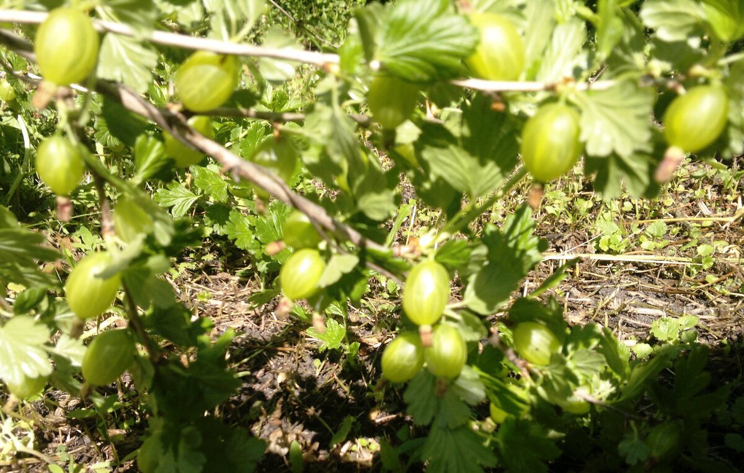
Query: Report the depth value at the green leaf at (504, 261). Give it in cm. Reply in plain English.
Result: Maybe 20.1 centimeters.
Query: What distance is the unripe gooseberry fruit at (550, 142) from the camera at? Give it in cm. Reply in plain English.
Result: It's about 15.3 centimeters away.
Query: closer to camera: the spot at (634, 178) or the spot at (280, 144)? Reply in plain English.
Result: The spot at (634, 178) is in front.
